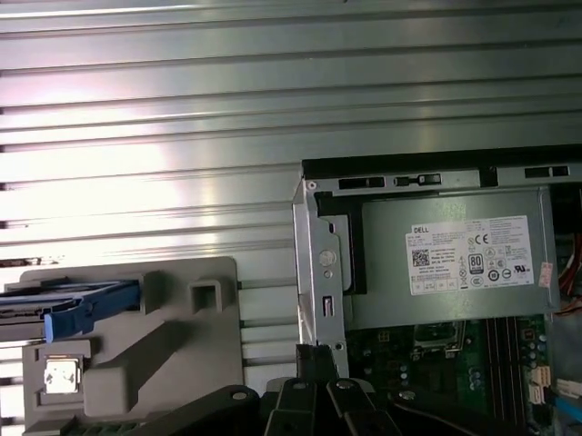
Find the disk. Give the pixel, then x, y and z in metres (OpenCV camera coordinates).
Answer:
(69, 303), at (-0.143, 0.052, 0.230)

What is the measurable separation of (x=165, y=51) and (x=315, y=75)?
0.532 feet

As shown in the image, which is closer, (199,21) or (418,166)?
(418,166)

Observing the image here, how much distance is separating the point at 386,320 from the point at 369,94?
10.25 inches

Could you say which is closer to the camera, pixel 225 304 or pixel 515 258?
pixel 515 258

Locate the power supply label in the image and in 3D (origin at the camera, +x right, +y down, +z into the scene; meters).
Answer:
[468,254], at (0.109, 0.020, 0.219)

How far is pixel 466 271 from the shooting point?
0.218m

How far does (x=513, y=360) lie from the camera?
1.157ft

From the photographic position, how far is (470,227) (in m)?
0.219

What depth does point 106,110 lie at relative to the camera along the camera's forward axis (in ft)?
1.236

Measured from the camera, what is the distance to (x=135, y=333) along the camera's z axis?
359 millimetres

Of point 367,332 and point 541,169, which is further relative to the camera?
point 367,332

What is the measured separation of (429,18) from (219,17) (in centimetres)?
22.9

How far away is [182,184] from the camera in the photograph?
37.5 cm

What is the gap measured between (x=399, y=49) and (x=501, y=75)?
11.6 centimetres

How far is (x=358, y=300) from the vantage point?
21.5 cm

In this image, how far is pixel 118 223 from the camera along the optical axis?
0.372 metres

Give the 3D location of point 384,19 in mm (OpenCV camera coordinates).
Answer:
(102, -222, 389)

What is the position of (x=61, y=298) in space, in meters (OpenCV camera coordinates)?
(-0.159, 0.052, 0.246)
